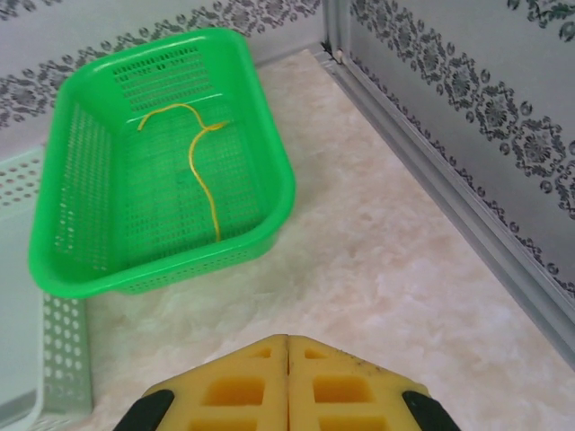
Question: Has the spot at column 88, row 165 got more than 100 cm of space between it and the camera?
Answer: nope

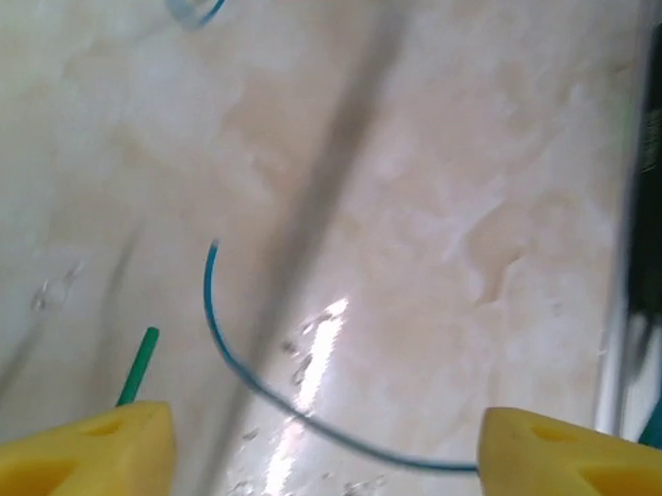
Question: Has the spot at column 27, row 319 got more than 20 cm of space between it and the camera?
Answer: nope

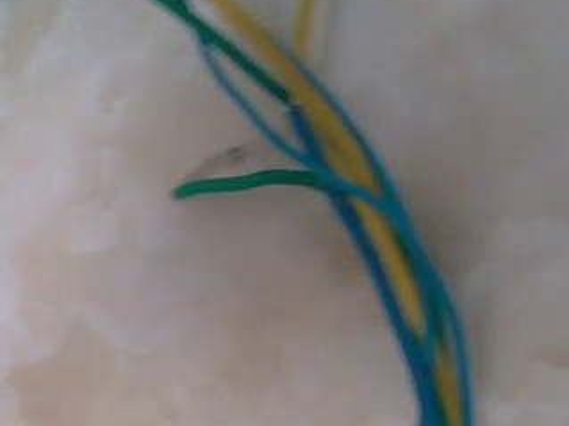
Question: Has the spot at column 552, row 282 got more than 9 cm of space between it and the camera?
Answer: yep

